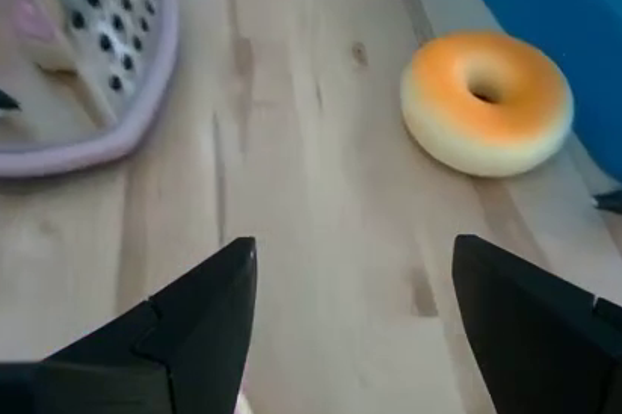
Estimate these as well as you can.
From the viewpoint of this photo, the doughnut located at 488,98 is 24.2 centimeters away.
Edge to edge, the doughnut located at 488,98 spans 7.9 centimeters.
